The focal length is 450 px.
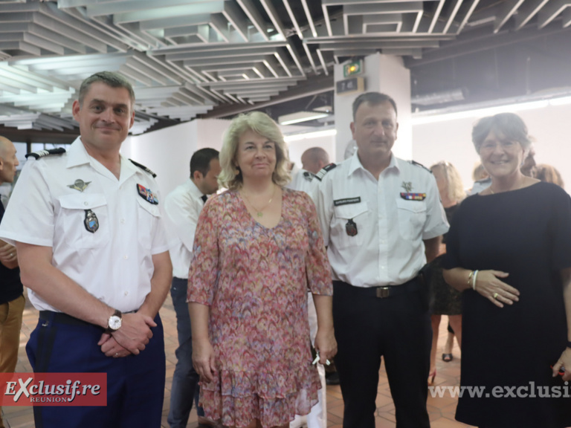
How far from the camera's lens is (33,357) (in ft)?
4.98

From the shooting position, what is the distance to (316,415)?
236 cm

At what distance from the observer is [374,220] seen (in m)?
2.12

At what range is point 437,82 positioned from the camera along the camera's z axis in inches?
240

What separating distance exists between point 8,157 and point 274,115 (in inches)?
281

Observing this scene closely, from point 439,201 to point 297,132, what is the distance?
7.26 m

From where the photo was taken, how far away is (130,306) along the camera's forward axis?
161cm

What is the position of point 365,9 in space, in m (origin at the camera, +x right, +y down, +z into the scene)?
(0.73, -1.86, 4.03)

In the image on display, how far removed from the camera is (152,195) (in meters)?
1.81

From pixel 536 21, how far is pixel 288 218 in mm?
4106

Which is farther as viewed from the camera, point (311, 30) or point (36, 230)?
point (311, 30)

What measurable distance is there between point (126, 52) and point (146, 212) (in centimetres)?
429

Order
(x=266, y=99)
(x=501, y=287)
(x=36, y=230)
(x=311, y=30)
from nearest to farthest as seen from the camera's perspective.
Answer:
(x=36, y=230), (x=501, y=287), (x=311, y=30), (x=266, y=99)

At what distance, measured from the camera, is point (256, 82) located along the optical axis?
666 centimetres

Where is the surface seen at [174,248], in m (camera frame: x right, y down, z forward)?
(-0.69, 0.22, 2.79)

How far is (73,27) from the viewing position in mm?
4508

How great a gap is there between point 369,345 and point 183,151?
7.73 m

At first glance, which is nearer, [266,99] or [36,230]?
[36,230]

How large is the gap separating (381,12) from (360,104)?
2.32 meters

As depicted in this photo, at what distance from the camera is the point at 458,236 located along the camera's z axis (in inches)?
77.3

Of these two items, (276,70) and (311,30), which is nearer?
(311,30)

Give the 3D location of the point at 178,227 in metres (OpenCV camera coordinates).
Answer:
(-0.65, 0.08, 2.72)

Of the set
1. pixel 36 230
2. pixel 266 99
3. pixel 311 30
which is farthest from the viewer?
pixel 266 99
